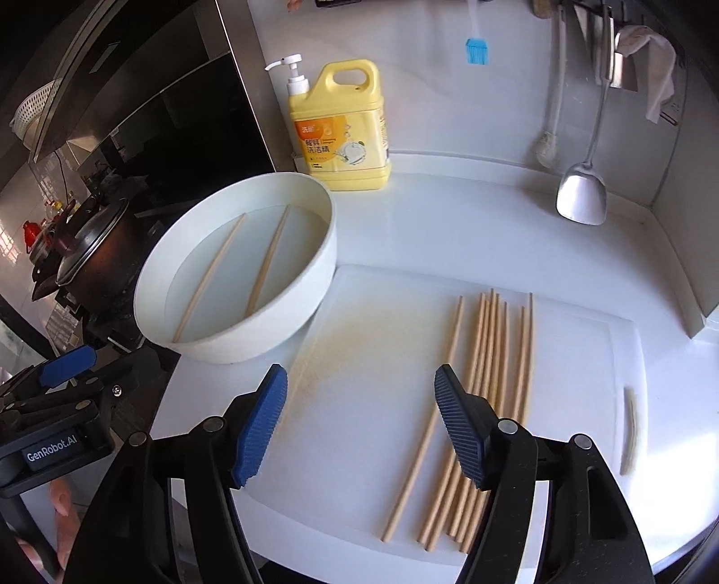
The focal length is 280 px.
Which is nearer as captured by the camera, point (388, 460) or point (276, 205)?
point (388, 460)

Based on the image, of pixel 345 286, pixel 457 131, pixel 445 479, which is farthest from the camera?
pixel 457 131

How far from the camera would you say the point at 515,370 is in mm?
220

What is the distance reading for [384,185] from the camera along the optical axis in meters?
0.430

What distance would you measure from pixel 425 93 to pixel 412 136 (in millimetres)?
85

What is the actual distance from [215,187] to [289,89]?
0.290m

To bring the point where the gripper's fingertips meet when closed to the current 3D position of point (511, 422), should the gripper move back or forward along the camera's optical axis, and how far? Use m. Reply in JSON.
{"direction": "back", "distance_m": 0.057}

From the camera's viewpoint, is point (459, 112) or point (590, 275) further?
point (459, 112)

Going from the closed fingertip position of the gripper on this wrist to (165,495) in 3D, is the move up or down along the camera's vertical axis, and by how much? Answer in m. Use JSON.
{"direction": "down", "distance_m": 0.019}

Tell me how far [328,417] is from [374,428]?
0.042 meters

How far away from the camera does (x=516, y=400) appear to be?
0.202 metres

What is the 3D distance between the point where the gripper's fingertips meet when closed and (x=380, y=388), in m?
0.115

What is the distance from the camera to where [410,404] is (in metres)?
0.225

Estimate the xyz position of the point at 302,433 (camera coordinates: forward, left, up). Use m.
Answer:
(0.224, 0.052, -0.112)

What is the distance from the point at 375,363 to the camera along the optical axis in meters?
0.252

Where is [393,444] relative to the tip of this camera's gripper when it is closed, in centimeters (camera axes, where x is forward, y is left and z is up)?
(7.8, -2.6, -7.7)

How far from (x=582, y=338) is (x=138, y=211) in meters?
1.080

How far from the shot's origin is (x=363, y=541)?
16.2 centimetres

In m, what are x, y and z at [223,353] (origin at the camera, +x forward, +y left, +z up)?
(0.243, 0.134, -0.046)

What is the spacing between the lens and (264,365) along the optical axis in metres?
0.278

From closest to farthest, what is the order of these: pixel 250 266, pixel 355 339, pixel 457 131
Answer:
pixel 355 339 → pixel 250 266 → pixel 457 131

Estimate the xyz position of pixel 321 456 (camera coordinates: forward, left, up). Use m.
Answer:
(0.210, 0.034, -0.127)

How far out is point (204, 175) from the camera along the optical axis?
1.547 ft

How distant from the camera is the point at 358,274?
316 millimetres

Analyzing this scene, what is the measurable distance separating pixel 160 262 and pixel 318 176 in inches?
11.35

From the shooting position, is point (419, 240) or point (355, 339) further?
point (419, 240)

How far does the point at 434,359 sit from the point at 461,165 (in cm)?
34.8
